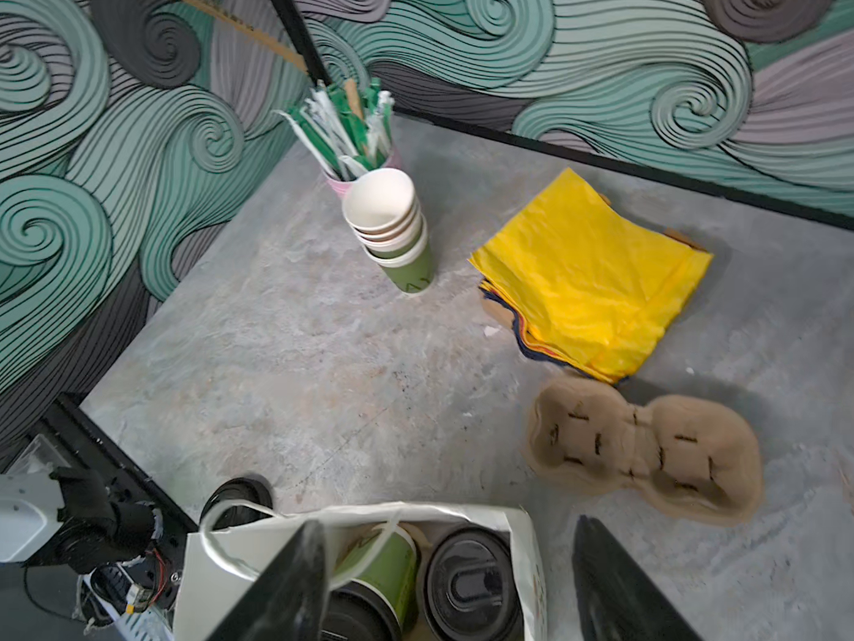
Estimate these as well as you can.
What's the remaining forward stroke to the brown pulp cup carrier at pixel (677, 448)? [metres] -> Roughly 0.268 metres
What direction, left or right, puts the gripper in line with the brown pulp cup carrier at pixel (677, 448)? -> Right
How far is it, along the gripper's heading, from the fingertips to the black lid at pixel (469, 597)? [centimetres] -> Roughly 14.2 centimetres
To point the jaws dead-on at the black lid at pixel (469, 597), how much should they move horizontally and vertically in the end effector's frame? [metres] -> Right 0.021 metres, then down 0.262 metres
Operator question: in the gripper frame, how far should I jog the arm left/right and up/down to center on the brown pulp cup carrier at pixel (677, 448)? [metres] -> Right 0.246 metres, then down 0.231 metres
